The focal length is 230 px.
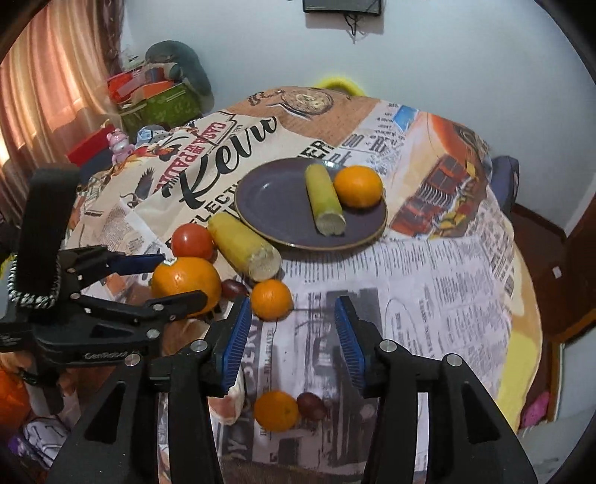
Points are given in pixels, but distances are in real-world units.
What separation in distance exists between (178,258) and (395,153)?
386 millimetres

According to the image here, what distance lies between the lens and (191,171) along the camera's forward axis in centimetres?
33.6

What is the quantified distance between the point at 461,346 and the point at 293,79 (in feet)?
4.764

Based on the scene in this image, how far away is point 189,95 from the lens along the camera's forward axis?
123.8 cm

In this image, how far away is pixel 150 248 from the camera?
265mm

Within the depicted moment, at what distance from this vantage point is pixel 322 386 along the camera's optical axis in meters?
0.165

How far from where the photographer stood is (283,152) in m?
0.396

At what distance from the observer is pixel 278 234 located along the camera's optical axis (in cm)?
25.5

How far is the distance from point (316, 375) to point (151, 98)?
61.83 inches

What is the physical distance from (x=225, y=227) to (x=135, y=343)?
0.512 ft

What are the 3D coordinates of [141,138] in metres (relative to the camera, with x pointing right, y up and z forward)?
(-0.487, 0.352, 0.575)

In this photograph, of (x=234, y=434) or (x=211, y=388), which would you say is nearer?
(x=211, y=388)

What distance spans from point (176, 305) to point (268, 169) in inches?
9.65

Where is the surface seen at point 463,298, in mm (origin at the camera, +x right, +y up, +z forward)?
(193, -58, 200)

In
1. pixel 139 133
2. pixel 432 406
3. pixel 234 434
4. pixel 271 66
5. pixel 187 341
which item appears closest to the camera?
pixel 432 406

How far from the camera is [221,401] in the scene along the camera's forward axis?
0.141 metres

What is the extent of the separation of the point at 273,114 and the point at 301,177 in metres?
0.221

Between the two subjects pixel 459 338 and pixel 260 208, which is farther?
pixel 260 208

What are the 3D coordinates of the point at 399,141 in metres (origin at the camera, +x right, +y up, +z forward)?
(0.215, 0.208, 0.387)

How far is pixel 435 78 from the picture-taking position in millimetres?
787

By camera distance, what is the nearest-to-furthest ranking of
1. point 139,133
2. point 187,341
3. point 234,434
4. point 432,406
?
point 432,406, point 234,434, point 187,341, point 139,133

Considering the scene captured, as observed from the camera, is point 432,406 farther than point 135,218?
No

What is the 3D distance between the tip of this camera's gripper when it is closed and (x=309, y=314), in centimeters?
8.2

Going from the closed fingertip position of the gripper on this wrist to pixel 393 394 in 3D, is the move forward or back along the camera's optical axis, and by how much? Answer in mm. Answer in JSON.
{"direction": "back", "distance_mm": 77}

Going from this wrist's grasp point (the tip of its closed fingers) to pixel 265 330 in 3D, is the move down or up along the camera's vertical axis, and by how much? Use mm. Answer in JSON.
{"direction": "down", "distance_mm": 38}

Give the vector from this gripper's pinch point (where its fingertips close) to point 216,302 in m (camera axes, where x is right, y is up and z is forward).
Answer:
(-0.068, -0.014, 0.068)

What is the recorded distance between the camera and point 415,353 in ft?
0.570
